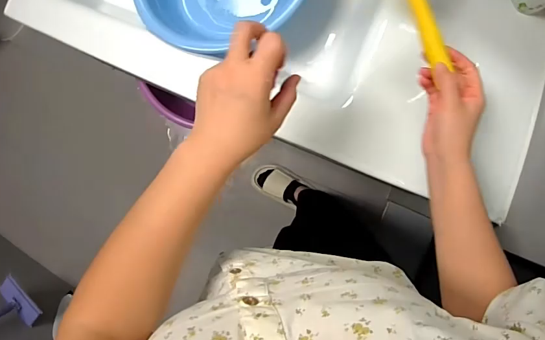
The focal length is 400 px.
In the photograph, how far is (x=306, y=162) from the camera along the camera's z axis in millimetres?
1328

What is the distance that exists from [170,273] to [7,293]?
1157 millimetres

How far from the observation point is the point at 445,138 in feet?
1.33

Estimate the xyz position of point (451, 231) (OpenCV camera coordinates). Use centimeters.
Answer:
(19.1, 7.1, 39.8)

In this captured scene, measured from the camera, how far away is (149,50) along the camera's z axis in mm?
625

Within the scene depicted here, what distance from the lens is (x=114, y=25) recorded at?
62.7cm

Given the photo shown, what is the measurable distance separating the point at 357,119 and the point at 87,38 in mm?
486

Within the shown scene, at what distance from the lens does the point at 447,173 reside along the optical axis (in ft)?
1.34

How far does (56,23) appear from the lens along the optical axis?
2.015ft

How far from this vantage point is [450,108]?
40.0cm

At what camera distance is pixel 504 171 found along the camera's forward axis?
58.2 centimetres

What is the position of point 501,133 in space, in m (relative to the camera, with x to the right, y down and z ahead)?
(0.382, -0.051, 0.587)

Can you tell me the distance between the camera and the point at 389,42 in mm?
631

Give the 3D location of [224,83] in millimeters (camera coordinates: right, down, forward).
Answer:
(-44, -76, 347)
